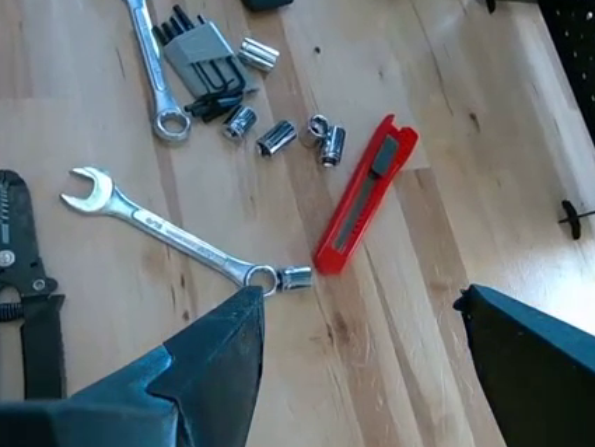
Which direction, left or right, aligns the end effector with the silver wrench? left
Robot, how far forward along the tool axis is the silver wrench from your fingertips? about 6.5 in
